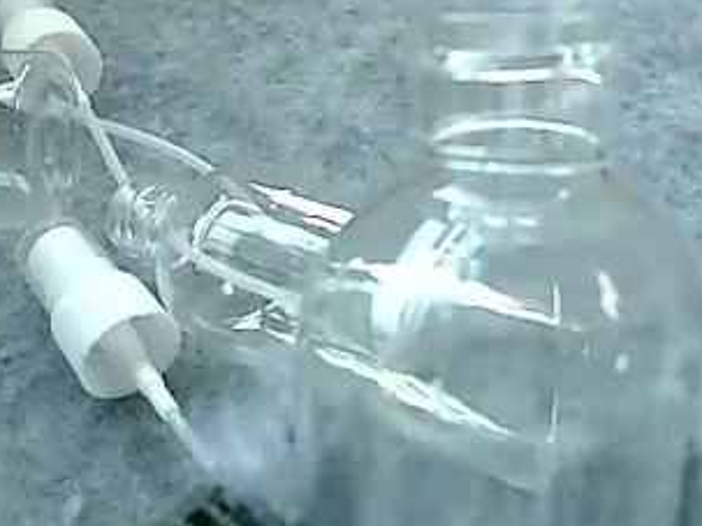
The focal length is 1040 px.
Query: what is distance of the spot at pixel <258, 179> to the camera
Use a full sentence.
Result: The spot at pixel <258, 179> is at a depth of 26.6 cm.
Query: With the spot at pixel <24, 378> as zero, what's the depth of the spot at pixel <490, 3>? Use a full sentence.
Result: The spot at pixel <490, 3> is farther from the camera than the spot at pixel <24, 378> by 8.2 cm.
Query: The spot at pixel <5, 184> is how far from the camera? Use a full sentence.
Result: The spot at pixel <5, 184> lies at roughly 26.7 cm from the camera.
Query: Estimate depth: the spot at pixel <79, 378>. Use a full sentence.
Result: In camera coordinates, the spot at pixel <79, 378> has a depth of 22.0 cm.
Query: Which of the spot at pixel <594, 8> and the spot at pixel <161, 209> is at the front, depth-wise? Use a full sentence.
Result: Of the spot at pixel <594, 8> and the spot at pixel <161, 209>, the one in front from the camera's view is the spot at pixel <161, 209>.
